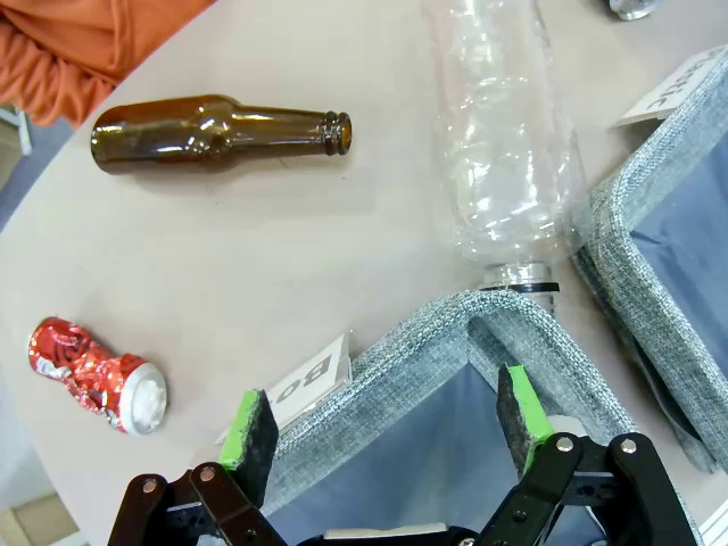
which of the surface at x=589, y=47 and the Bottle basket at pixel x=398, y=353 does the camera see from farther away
surface at x=589, y=47
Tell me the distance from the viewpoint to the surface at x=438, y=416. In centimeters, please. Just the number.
23.2
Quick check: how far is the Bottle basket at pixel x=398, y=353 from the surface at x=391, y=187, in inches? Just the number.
4.7
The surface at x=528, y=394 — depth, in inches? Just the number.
4.6
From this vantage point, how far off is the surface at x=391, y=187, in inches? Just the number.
10.1
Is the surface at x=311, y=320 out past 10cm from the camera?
Yes.
